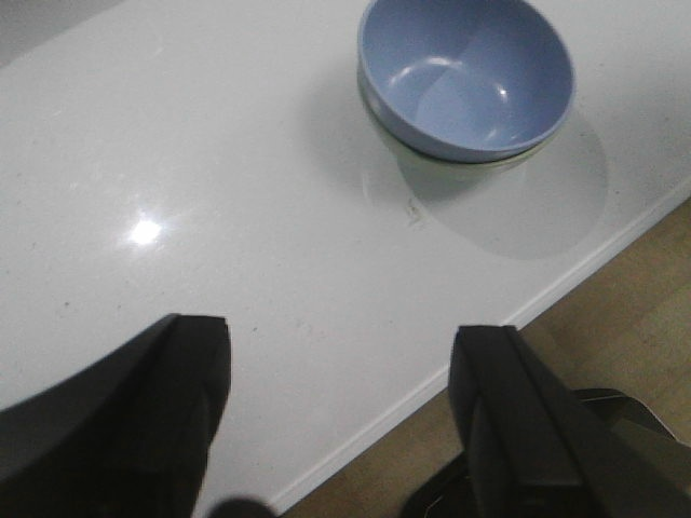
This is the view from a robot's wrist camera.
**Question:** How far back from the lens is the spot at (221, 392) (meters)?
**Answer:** 0.107 m

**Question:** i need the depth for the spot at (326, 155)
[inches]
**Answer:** 14.8 in

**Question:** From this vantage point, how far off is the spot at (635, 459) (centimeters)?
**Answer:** 7.4 cm

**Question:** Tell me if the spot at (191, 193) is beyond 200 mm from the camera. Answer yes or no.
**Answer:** yes

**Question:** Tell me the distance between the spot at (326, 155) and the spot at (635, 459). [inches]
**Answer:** 12.6 in

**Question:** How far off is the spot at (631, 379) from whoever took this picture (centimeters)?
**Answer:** 106.4 cm

